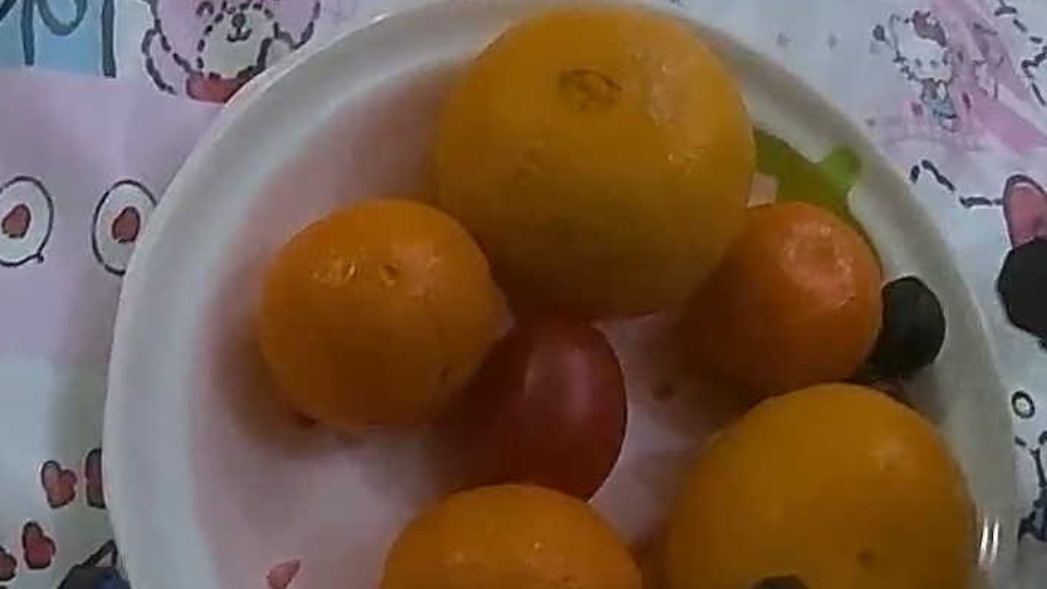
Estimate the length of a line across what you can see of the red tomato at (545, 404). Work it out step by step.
Actual size: about 3.1 cm
Endpoints: (463, 397), (627, 411)
Apparent size = sqrt((627 - 463)^2 + (411 - 397)^2) = 165 px
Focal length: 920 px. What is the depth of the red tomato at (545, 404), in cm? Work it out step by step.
Depth = focal length * actual size / apparent size = 920 * 3.1 / 165 = 17.3 cm
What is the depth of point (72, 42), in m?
0.176
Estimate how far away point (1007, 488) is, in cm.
18.5
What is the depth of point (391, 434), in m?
0.179
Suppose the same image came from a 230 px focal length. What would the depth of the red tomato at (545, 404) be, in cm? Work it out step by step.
Depth = focal length * actual size / apparent size = 230 * 3.1 / 165 = 4.3 cm
